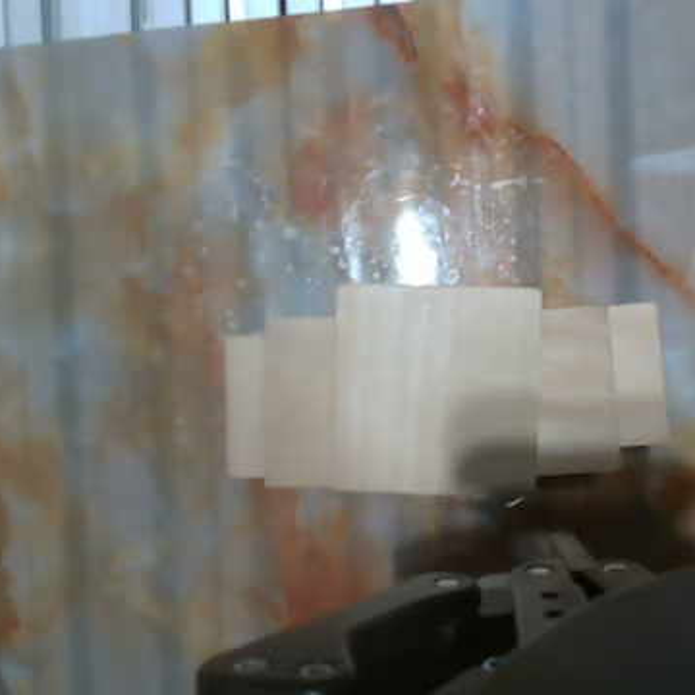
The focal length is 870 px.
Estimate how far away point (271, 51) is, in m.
0.42
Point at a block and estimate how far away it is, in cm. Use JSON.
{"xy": [437, 344], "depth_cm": 24.9}
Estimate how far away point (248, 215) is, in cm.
42.4
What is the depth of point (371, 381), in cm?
25.0
